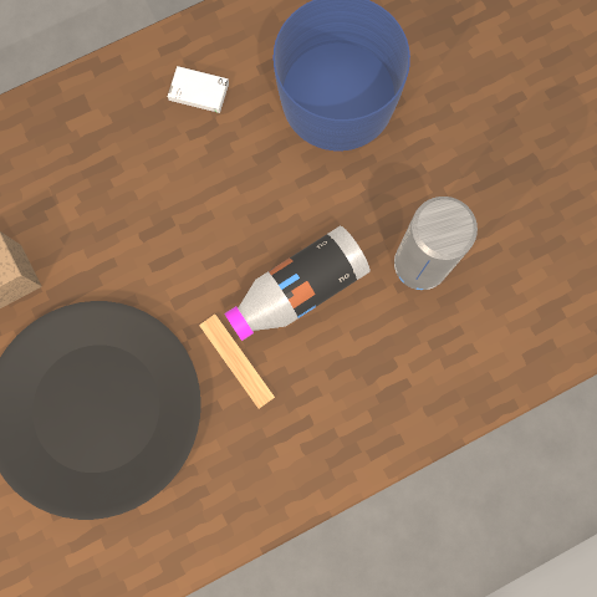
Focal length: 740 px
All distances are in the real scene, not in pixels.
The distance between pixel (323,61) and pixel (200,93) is 129mm.
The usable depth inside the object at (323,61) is 75mm.
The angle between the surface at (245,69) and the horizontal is 0°.
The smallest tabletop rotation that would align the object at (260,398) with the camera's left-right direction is 54°.
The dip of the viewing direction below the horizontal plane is 80°.
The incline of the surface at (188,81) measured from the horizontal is 0°.
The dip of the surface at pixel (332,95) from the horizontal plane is 0°.
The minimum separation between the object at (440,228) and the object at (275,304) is 27mm.
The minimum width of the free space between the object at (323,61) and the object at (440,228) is 103mm.
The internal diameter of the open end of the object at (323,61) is 121mm.
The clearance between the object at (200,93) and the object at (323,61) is 54mm.
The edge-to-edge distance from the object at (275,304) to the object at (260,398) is 10mm.
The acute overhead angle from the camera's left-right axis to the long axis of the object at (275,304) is 33°.
